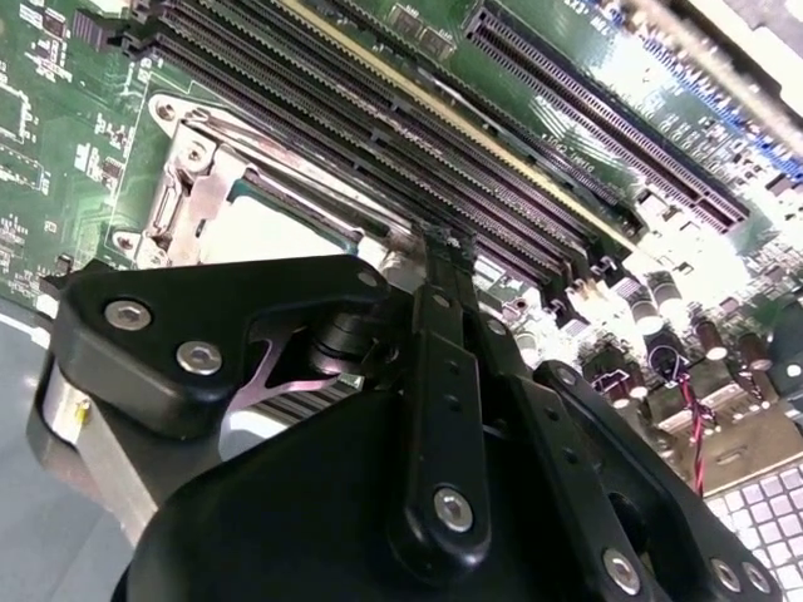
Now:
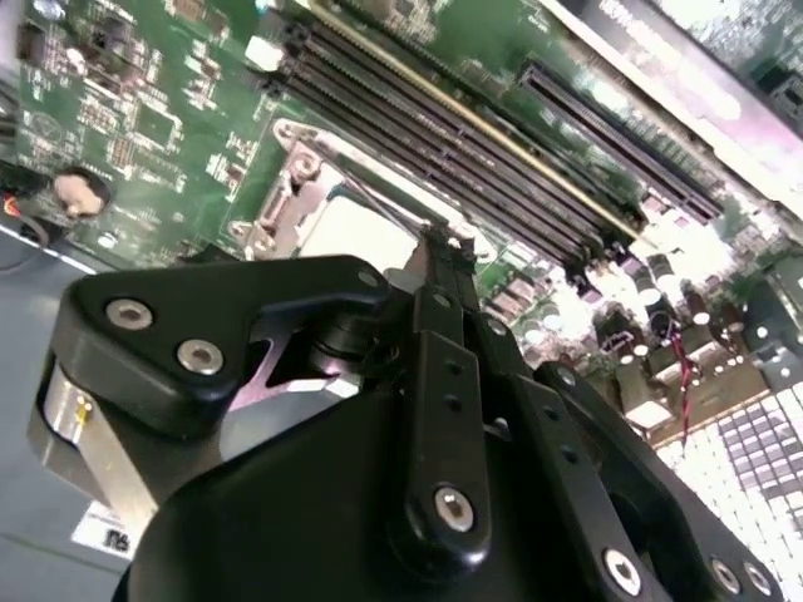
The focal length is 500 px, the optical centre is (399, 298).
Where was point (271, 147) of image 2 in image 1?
[151, 133]
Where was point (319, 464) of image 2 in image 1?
on the gripper
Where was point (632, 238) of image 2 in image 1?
[627, 250]
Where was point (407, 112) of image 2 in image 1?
[322, 81]
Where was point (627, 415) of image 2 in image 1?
hidden
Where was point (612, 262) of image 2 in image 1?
[601, 282]
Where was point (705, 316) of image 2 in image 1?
[721, 351]
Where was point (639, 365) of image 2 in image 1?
[636, 409]
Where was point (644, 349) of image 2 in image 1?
[643, 390]
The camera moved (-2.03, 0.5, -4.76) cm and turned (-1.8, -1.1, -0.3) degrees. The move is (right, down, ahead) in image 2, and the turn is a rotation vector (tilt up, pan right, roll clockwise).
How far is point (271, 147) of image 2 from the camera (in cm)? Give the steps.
Same point in image 1: (151, 133)
Lens distortion: small
With the camera's turn undone = (151, 133) rotated by (1.8, 1.1, 0.3) degrees = (161, 116)
Parallax in x = 161 - 271 = -110 px
Pixels from centre = 161 - 399 = -238 px
Depth = (focal length · move right - pixels from centre · move ahead) / parallax = (500 · (-2.03) - (-238) · (-4.76)) / (-110) = (-1015 - 1132.88) / (-110) = -2147.88 / (-110) = 19.5 cm
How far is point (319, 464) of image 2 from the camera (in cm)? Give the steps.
Same point in image 1: it moves with the camera, so can't triangulate
Depth ≈ 6.8 cm
